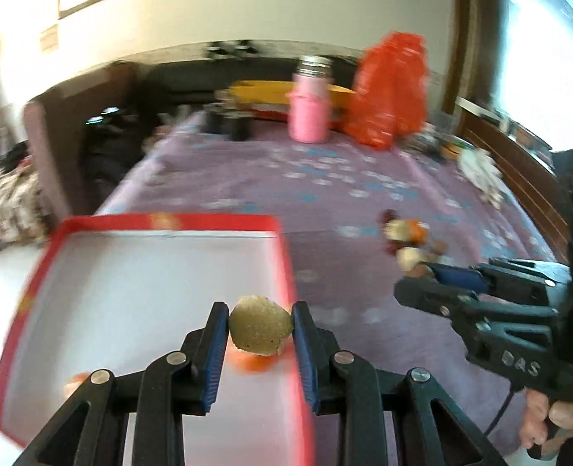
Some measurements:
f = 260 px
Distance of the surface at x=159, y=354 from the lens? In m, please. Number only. 0.170
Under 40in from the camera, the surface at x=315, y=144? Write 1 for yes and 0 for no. 1
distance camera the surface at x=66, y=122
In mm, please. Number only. 839
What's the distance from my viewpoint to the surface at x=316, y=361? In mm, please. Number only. 79
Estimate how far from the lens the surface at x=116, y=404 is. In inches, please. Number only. 2.1
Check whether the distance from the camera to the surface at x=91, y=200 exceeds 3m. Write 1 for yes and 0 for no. 0
